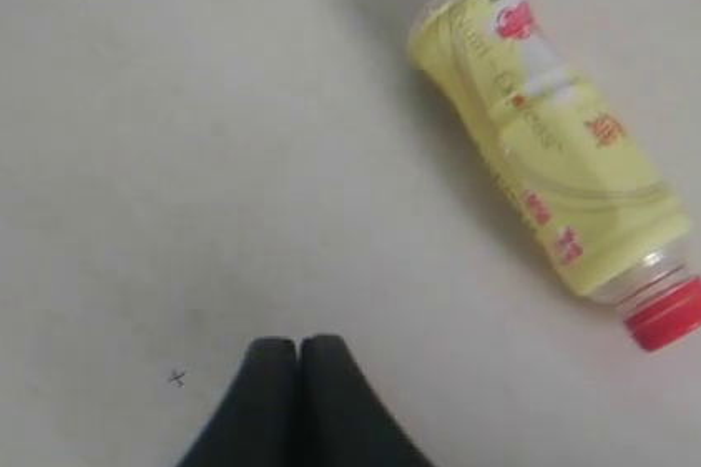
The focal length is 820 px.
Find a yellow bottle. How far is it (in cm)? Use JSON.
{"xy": [555, 163], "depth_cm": 39.3}
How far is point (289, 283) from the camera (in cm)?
43.6
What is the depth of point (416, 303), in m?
0.43
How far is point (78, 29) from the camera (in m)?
0.50
